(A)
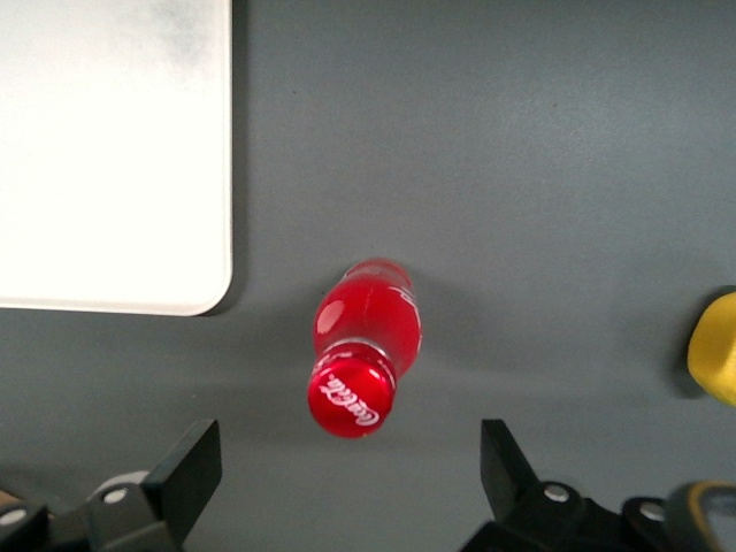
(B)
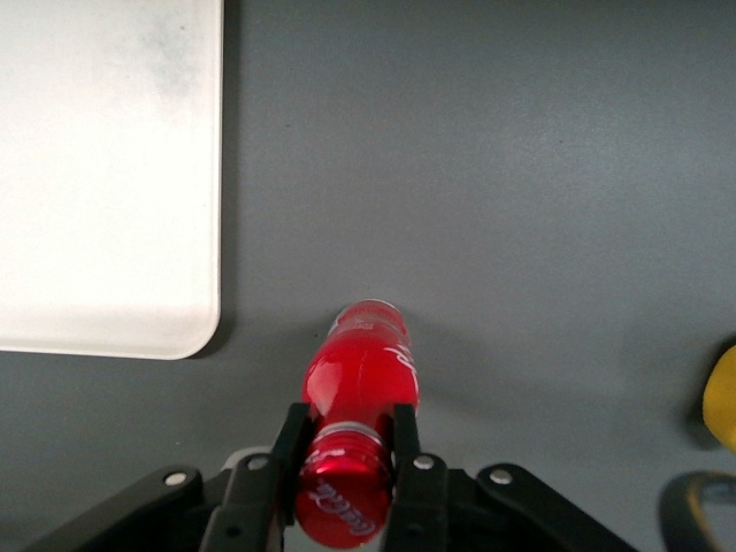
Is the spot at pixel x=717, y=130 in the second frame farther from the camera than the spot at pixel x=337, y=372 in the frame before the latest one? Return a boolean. true
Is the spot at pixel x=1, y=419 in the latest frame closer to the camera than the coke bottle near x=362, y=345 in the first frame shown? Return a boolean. false
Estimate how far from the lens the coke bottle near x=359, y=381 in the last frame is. 6.4 inches
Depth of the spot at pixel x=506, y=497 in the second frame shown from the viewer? 3.7 inches
